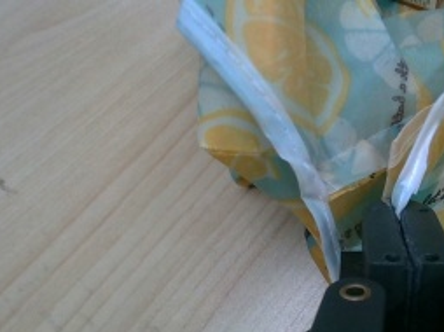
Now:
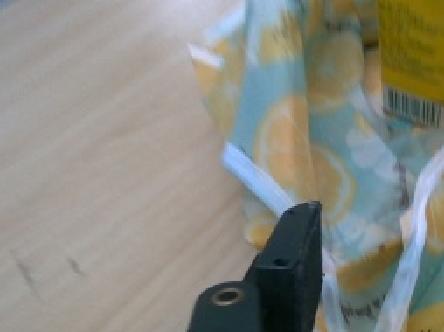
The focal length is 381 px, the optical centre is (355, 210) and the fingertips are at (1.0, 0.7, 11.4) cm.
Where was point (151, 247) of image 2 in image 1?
[96, 155]
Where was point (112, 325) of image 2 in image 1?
[58, 245]
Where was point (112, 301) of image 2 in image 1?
[55, 218]
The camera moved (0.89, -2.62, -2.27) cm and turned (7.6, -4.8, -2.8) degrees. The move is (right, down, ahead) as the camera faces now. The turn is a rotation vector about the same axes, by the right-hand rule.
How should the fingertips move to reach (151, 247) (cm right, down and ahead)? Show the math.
In image 1: (96, 155)
Lens distortion: small
Without the rotation = (96, 155) rotated by (-7.6, 4.8, 2.8) degrees = (145, 196)
Shift in y = 196 - 247 = -51 px
Pixels from centre = 196 - 210 = -14 px
Depth = (focal length * move down - pixels from centre * move ahead) / shift = (381 * (-2.62) - (-14) * (-2.27)) / (-51) = (-998.22 - 31.78) / (-51) = -1030 / (-51) = 20.2 cm
Right of the camera = (x - centre x) * depth / focal length = (151 - 355) * 20.2 / 381 = -10.8 cm
Down from the camera = (y - centre y) * depth / focal length = (247 - 210) * 20.2 / 381 = 2.0 cm
From the fingertips = (right, down, depth) - fingertips = (-10.8, 2.0, 20.2) - (1.0, 0.7, 11.4) = (-11.8, 1.3, 8.8) cm
Between the fingers? no
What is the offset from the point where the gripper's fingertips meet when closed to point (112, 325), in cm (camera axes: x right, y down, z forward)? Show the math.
In image 1: (58, 245)
Lens distortion: small
Without the rotation = (58, 245) rotated by (-7.6, 4.8, 2.8) degrees = (99, 280)
Shift in y = 280 - 325 = -45 px
Pixels from centre = 280 - 210 = 70 px
Depth = (focal length * move down - pixels from centre * move ahead) / shift = (381 * (-2.62) - 70 * (-2.27)) / (-45) = (-998.22 - (-158.9)) / (-45) = -839.32 / (-45) = 18.7 cm
Right of the camera: about -12.1 cm
Down from the camera: about 5.7 cm
From the fingertips = (right, down, depth) - fingertips = (-12.1, 5.7, 18.7) - (1.0, 0.7, 11.4) = (-13.1, 5.0, 7.3) cm
Between the fingers? no
